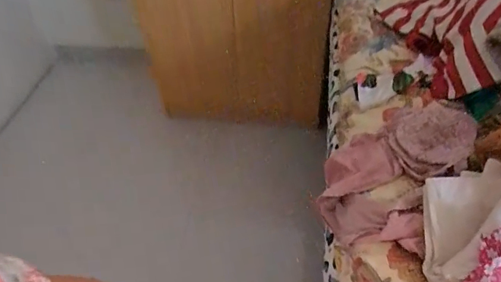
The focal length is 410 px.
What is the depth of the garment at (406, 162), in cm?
63.7
